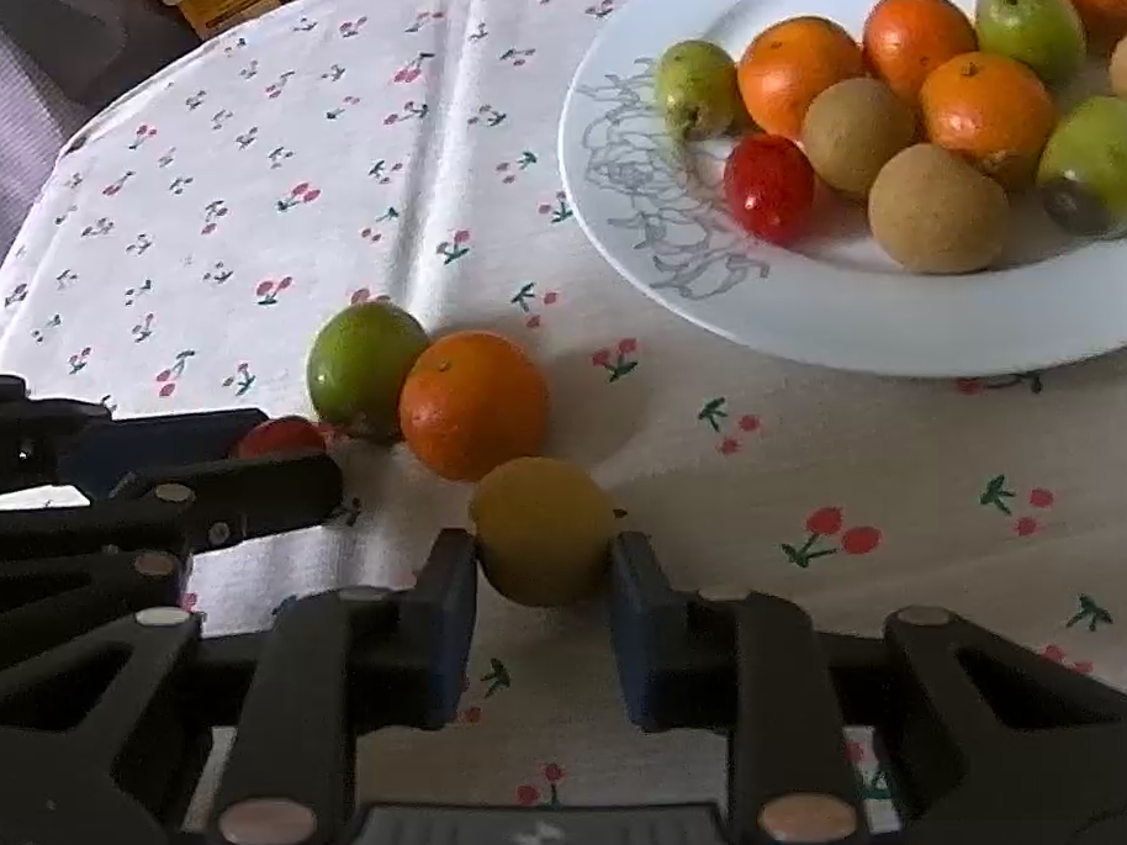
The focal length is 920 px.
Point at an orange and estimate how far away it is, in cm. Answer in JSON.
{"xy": [476, 395], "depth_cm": 19.1}
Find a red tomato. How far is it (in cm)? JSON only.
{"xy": [771, 184], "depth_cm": 19.6}
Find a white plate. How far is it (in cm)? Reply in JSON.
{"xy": [826, 301], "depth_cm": 18.3}
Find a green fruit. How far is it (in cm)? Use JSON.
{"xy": [1100, 173], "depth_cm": 15.7}
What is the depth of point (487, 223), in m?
0.258
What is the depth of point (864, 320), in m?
0.175
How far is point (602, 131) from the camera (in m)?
0.245
